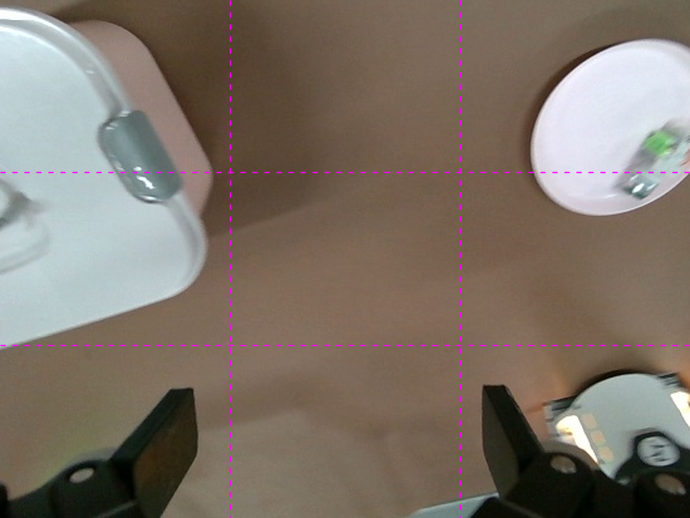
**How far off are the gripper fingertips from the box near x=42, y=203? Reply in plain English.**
Straight-line range from the fingertips to the box near x=42, y=203: 31.2 cm.

